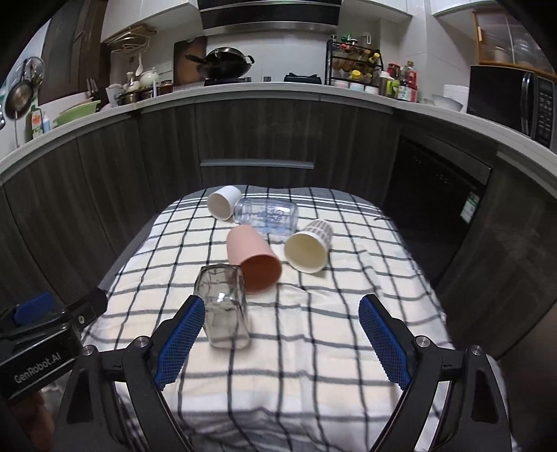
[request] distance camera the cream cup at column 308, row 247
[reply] It's about 34.4 cm away.
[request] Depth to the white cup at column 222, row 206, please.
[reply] Approximately 46.3 cm.
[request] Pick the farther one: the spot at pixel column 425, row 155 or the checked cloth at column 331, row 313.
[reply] That's the spot at pixel column 425, row 155.
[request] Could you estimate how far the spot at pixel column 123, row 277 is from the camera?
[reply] The depth is 31.9 cm.
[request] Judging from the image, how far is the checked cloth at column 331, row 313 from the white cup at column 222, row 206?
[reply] ~31.9 cm
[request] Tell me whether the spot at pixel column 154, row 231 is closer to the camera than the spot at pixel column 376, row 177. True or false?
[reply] True.
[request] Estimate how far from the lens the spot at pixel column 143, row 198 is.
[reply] The spot at pixel column 143, row 198 sits about 109.6 cm away.
